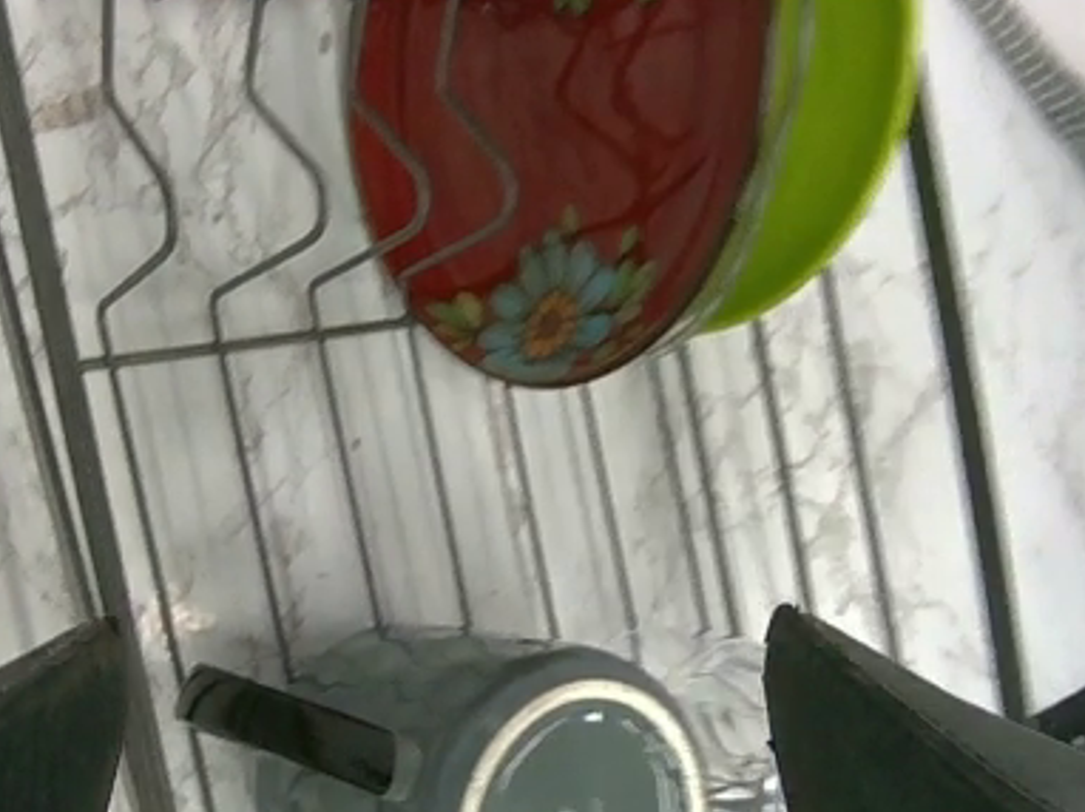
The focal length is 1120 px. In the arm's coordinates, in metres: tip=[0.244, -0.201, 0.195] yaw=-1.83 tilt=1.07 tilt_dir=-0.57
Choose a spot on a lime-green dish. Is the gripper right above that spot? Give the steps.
Lime-green dish: at (853, 92)
Spot straight below the gripper: (122, 637)
Gap right in the picture ~ 0.143 m
Gap up in the picture ~ 0.135 m
Picture right, in the arm's axes = (cos(yaw), sin(yaw)) = (cos(-1.83), sin(-1.83)) = (-0.256, -0.967)
Picture up, in the arm's axes = (-sin(yaw), cos(yaw)) = (0.967, -0.256)
Move = gap right * picture right + gap up * picture up = 0.143 * (-0.256, -0.967) + 0.135 * (0.967, -0.256) = (0.094, -0.173) m
Target = tip + move = (0.244, -0.201) + (0.094, -0.173) = (0.338, -0.374) m
Length of the move = sqrt(0.094**2 + (-0.173)**2) = 0.197 m
Lined up (within 0.02 m)? 0.197 >= 0.02, so no
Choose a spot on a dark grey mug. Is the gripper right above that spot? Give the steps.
Dark grey mug: at (481, 799)
Spot straight below the gripper: (122, 637)
Gap right in the picture ~ 0.051 m
Gap up in the picture ~ -0.034 m
Picture right, in the arm's axes = (cos(yaw), sin(yaw)) = (cos(-1.83), sin(-1.83)) = (-0.256, -0.967)
Picture up, in the arm's axes = (-sin(yaw), cos(yaw)) = (0.967, -0.256)
Move = gap right * picture right + gap up * picture up = 0.051 * (-0.256, -0.967) + (-0.034) * (0.967, -0.256) = (-0.046, -0.041) m
Target = tip + move = (0.244, -0.201) + (-0.046, -0.041) = (0.198, -0.242) m
Length of the move = sqrt((-0.046)**2 + (-0.041)**2) = 0.062 m
Lined up (within 0.02 m)? 0.062 >= 0.02, so no
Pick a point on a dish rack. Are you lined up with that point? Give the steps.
Dish rack: at (279, 475)
Spot straight below the gripper: (122, 637)
Gap right in the picture ~ 0.045 m
Gap up in the picture ~ 0.048 m
Picture right, in the arm's axes = (cos(yaw), sin(yaw)) = (cos(-1.83), sin(-1.83)) = (-0.256, -0.967)
Picture up, in the arm's axes = (-sin(yaw), cos(yaw)) = (0.967, -0.256)
Move = gap right * picture right + gap up * picture up = 0.045 * (-0.256, -0.967) + 0.048 * (0.967, -0.256) = (0.035, -0.056) m
Target = tip + move = (0.244, -0.201) + (0.035, -0.056) = (0.279, -0.257) m
Length of the move = sqrt(0.035**2 + (-0.056)**2) = 0.066 m
Lined up (within 0.02 m)? 0.066 >= 0.02, so no
